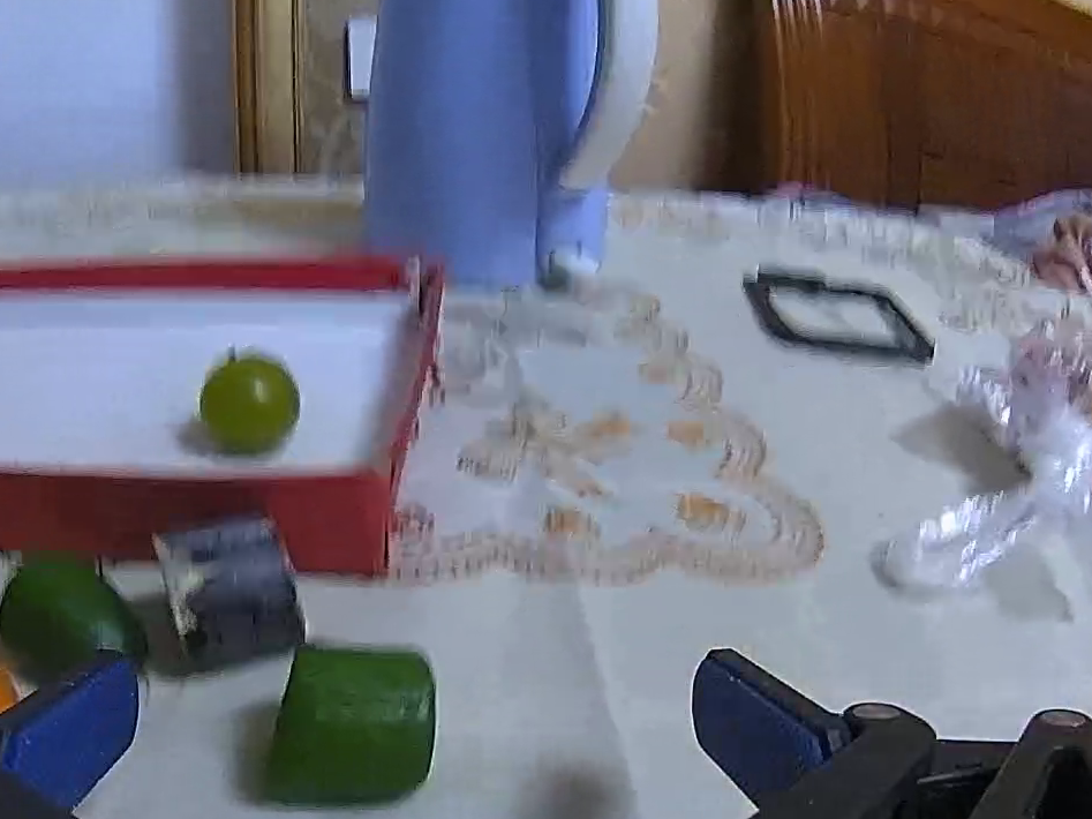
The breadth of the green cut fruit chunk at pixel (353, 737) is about 3 cm.
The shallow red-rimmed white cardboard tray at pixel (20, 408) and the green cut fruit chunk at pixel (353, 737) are 24 cm apart.
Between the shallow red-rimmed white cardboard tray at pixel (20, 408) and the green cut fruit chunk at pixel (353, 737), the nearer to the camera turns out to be the green cut fruit chunk.
